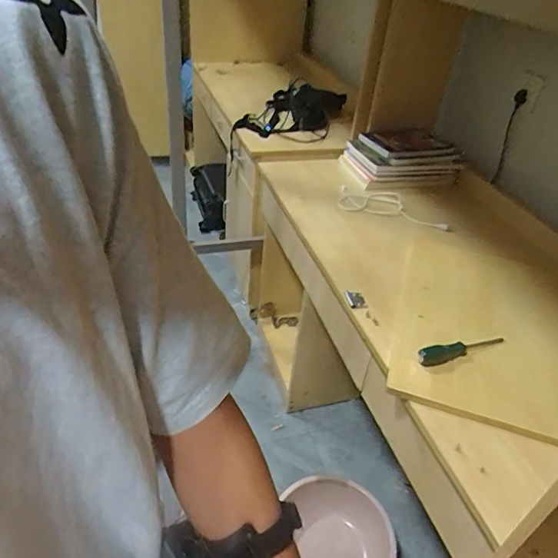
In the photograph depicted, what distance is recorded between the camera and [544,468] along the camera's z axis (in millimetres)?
671

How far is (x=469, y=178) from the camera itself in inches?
49.83

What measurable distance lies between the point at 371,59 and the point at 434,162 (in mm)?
544

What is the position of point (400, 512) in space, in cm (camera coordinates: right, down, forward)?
(34.6, 66.7, 132.5)

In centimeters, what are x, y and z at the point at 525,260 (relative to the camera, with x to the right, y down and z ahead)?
(58.2, -4.4, 109.4)

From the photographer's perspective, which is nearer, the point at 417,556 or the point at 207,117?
the point at 417,556

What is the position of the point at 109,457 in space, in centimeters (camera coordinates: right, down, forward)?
(-9.7, 10.2, 26.4)

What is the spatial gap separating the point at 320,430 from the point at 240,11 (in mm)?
2079

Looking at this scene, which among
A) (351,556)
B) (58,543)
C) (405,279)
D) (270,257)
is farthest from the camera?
(270,257)

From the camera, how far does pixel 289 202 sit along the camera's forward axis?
4.117 ft

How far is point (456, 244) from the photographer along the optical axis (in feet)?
3.664

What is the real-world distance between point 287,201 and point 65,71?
1.078 metres

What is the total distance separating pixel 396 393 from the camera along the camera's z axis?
75.9 cm

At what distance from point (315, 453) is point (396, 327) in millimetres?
777

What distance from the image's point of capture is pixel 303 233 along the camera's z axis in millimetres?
1150

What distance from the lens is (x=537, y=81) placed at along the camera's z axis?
1.158 metres

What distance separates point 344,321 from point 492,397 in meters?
0.329

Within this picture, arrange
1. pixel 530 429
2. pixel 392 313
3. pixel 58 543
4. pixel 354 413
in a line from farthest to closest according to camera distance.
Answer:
1. pixel 354 413
2. pixel 392 313
3. pixel 530 429
4. pixel 58 543

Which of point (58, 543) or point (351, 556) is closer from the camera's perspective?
point (58, 543)

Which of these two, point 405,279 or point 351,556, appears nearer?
point 405,279

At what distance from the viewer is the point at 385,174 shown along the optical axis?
1291mm

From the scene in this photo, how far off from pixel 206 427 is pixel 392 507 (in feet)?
3.925

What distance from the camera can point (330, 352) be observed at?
146.9 cm
